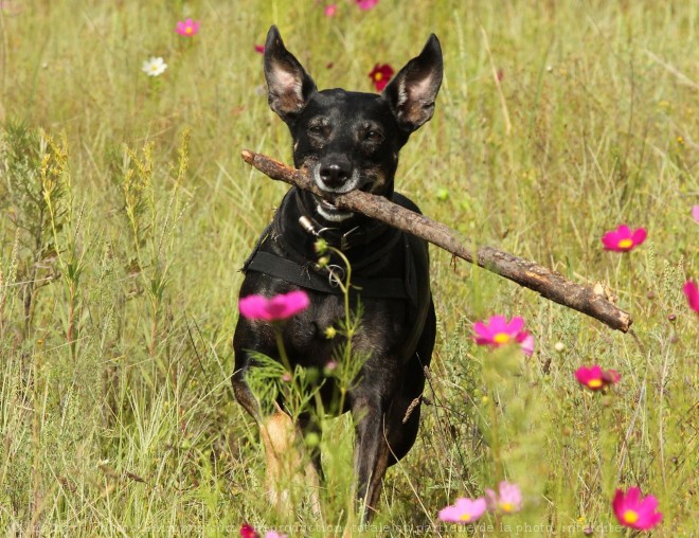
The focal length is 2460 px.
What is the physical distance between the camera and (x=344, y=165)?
8.35 m

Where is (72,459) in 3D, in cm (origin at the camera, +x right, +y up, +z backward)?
(-85, -59, -758)

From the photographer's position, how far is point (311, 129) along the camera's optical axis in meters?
9.12

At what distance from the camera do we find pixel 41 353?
27.0 feet

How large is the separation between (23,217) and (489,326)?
385 cm

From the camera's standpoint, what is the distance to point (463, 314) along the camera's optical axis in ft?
33.8

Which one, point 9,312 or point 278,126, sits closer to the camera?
point 9,312

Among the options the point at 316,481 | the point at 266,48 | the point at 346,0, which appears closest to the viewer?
the point at 316,481

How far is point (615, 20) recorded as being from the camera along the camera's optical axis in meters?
17.1

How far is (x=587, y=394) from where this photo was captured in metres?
8.31

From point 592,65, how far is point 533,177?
279 cm

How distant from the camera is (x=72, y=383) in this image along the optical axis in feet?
26.7

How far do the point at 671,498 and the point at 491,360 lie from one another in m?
1.75

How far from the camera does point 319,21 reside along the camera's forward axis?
1545 cm

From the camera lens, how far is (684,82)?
43.2ft

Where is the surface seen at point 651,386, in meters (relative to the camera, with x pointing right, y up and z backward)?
(1.00, -0.39, -8.16)

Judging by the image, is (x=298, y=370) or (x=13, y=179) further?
(x=13, y=179)

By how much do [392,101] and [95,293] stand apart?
5.55 feet

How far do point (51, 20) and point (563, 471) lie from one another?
31.6 ft

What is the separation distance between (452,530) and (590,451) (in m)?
0.67

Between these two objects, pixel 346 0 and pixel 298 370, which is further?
pixel 346 0

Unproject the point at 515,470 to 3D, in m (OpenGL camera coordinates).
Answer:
(0.37, -0.45, -5.54)

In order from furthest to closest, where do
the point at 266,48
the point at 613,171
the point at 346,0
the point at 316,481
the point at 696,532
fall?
the point at 346,0 > the point at 613,171 > the point at 266,48 > the point at 316,481 > the point at 696,532
